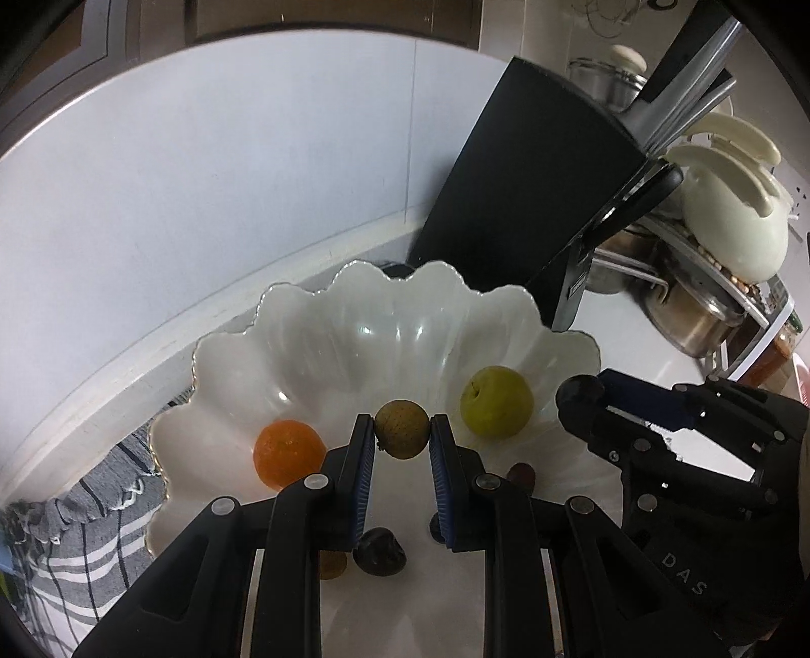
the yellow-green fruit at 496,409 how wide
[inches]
Close to 1.9 in.
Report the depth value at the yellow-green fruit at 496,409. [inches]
Maybe 7.0 in.
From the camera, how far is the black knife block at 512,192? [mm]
The camera is 187 mm from the black knife block at 512,192.
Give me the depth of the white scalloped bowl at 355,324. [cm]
I'd say 22.5 cm.
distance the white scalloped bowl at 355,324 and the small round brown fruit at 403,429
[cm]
Somewhere around 12.7 cm.
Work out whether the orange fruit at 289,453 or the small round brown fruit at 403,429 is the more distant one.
I'd go with the orange fruit.
